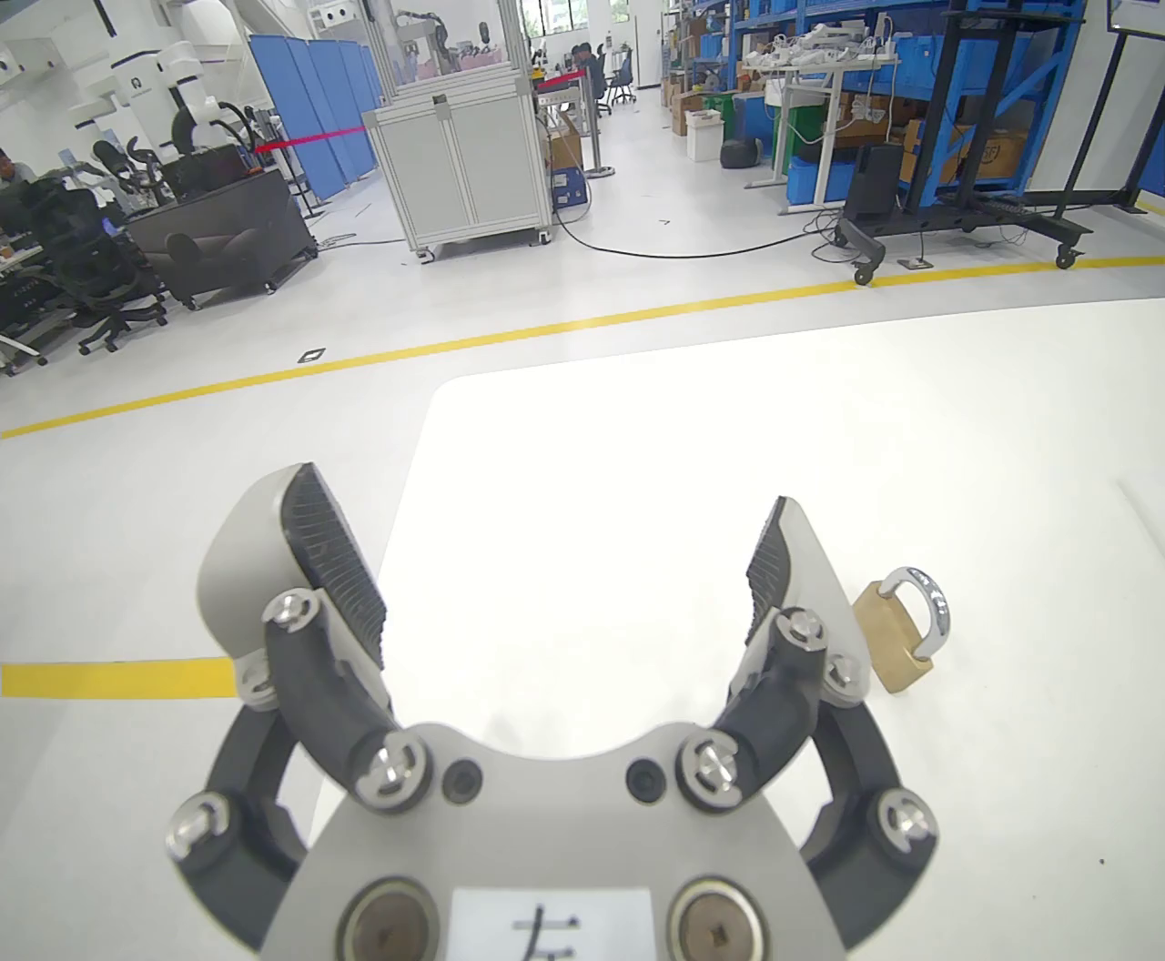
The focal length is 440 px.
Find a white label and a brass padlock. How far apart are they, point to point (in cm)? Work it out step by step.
White label: pixel (491, 922), depth: about 4.6 cm
Brass padlock: pixel (899, 652), depth: about 19.5 cm
Gap across the image: about 16.6 cm
Depth gap = 19.5 - 4.6 = 14.9 cm
Distance = sqrt(gap across the image^2 + depth gap^2) = sqrt(16.6^2 + 14.9^2) = 22.3 cm
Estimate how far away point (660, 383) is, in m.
0.40
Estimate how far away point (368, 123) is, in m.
2.38
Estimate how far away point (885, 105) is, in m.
2.20
